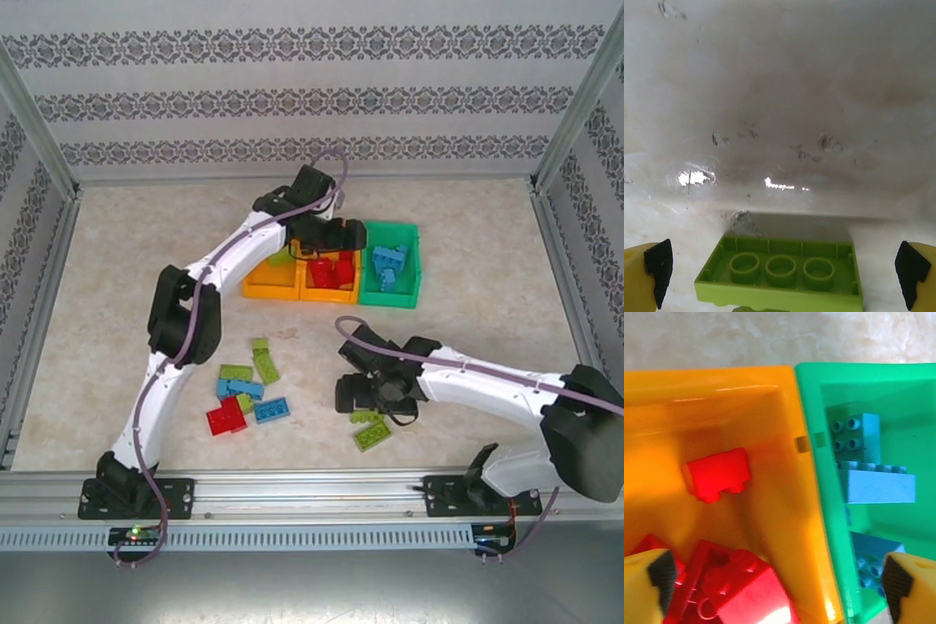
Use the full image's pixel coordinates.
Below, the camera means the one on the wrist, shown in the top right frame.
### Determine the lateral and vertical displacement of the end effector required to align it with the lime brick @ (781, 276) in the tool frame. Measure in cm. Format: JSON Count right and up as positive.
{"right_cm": -0.1, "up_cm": -1.3}

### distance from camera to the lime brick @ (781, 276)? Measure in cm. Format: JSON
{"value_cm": 10.0}

